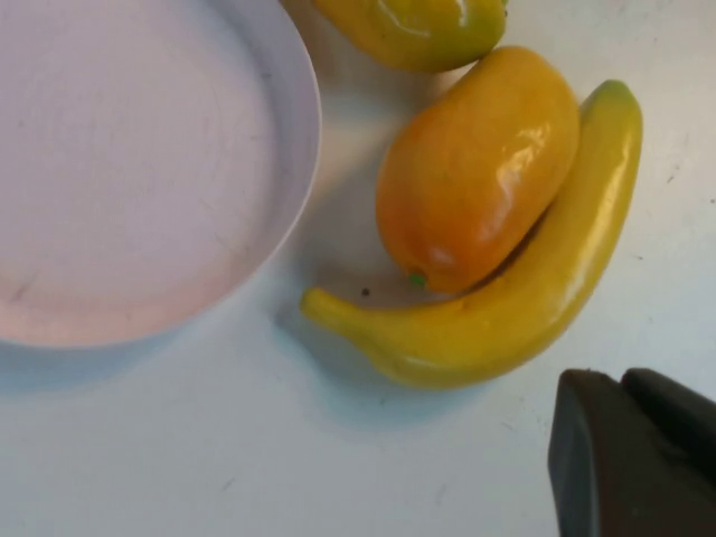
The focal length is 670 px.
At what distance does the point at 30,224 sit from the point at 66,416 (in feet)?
0.265

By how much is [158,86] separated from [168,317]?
0.109 meters

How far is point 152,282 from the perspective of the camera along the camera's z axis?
27.7 cm

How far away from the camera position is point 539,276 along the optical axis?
260mm

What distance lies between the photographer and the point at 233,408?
273 millimetres

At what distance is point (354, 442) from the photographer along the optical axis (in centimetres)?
27.4

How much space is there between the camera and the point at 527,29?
341 mm

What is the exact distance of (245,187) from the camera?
11.71 inches

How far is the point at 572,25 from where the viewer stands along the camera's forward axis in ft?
1.135

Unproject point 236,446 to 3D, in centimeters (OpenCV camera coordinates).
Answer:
(-4.6, 6.7, 26.8)

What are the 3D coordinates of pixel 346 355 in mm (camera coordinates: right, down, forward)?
(-3, 33, 282)

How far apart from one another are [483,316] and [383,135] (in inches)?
4.19

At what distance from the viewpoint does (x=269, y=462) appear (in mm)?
268

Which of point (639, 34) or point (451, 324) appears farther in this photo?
point (639, 34)

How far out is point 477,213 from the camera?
0.821ft

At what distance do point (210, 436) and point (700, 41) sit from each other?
0.315 m

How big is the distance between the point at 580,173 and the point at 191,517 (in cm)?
20.6

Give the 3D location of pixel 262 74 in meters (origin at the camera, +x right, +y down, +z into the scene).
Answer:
(-0.042, -0.093, 0.312)

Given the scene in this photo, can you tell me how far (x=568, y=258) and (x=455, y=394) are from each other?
0.073 m

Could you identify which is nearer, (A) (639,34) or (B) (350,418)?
(B) (350,418)
